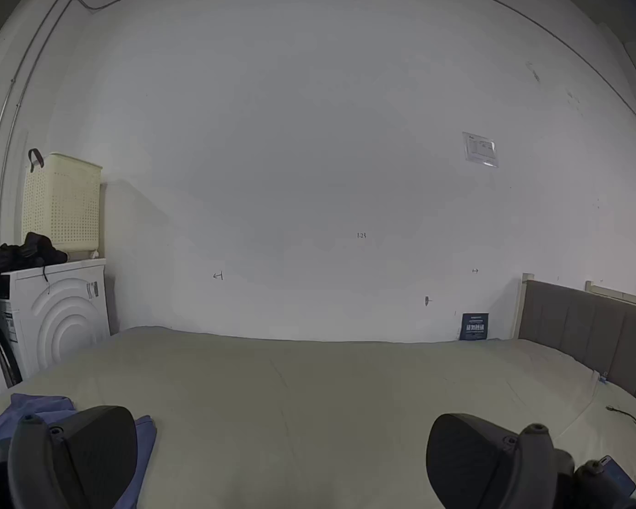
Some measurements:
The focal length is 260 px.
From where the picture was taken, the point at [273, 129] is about 44.2 in away.
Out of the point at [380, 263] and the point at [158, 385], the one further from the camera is the point at [380, 263].
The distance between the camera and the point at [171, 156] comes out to 43.6 in.
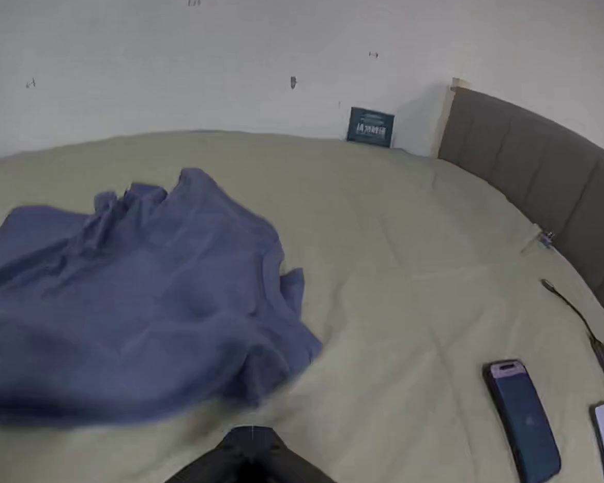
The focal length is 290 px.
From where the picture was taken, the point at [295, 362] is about 9.2 in away.
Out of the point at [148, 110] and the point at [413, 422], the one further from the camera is the point at [148, 110].
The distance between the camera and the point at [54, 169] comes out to 22.0 in.
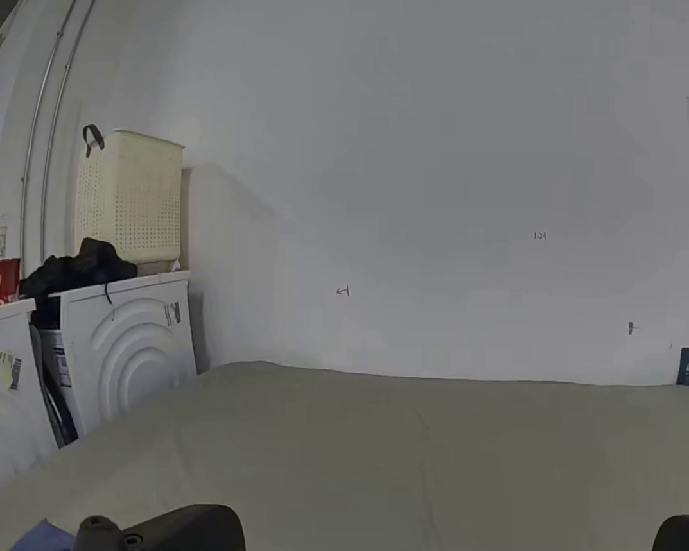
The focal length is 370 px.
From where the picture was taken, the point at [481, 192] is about 42.3 in away.
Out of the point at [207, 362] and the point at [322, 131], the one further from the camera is the point at [207, 362].
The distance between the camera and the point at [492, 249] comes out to 42.1 in.
